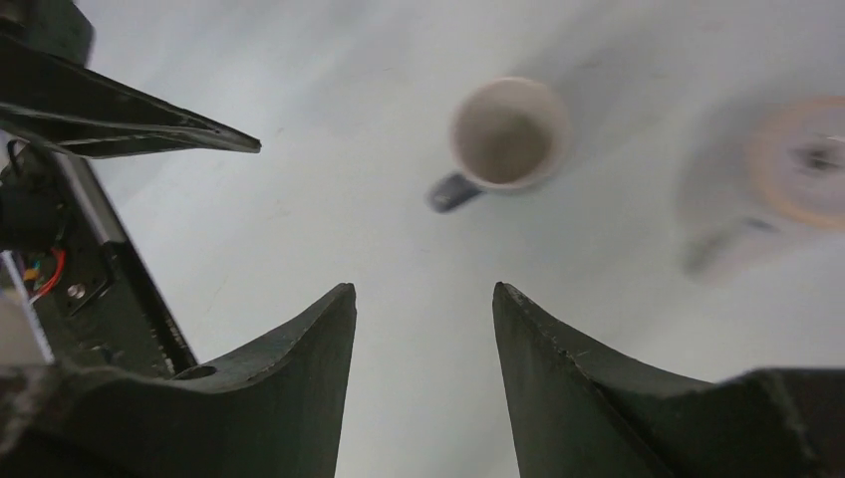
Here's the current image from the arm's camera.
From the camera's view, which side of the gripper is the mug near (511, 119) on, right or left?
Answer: Right.
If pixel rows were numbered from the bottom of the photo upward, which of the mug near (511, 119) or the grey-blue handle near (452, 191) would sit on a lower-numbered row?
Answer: The grey-blue handle.
